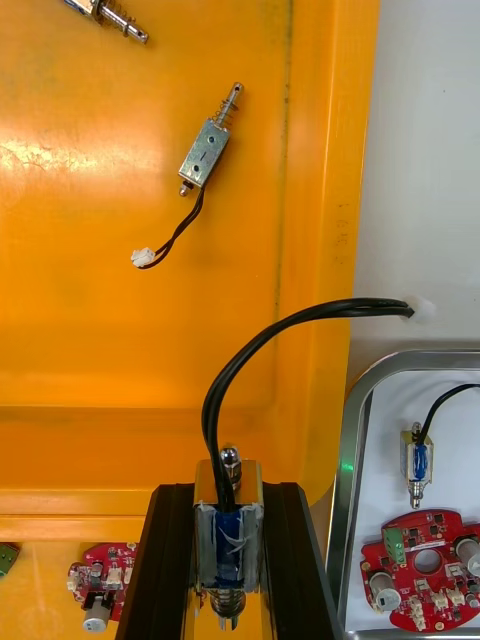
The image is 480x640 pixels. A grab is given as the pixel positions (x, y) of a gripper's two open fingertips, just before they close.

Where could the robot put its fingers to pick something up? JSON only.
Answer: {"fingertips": [[163, 159], [229, 190]]}

